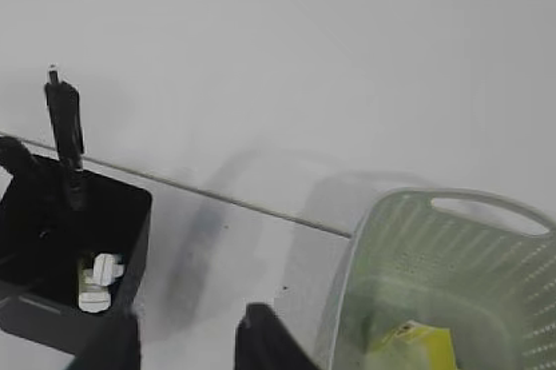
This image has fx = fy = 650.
How far is the fingertip position from the pen holder at pixel (x=23, y=262)?
(A) 11.7 cm
(B) 53.9 cm
(C) 25.1 cm
(D) 115.7 cm
Answer: C
How far is the fingertip position from the black pen at pixel (x=62, y=98)?
(A) 45.2 cm
(B) 21.1 cm
Answer: B
